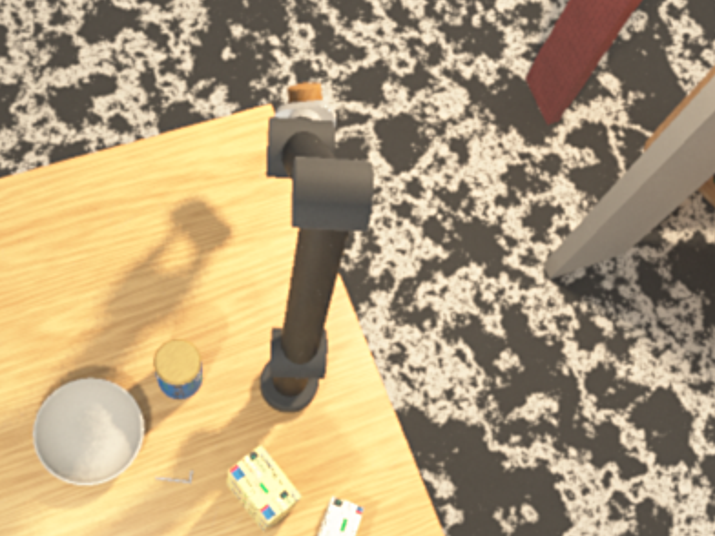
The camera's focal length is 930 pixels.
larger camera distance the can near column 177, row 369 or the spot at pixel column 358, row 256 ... The spot at pixel column 358, row 256
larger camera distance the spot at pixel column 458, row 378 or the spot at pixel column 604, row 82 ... The spot at pixel column 604, row 82
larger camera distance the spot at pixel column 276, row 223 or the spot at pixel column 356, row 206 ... The spot at pixel column 276, row 223
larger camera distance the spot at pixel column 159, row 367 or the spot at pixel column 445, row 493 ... The spot at pixel column 445, row 493
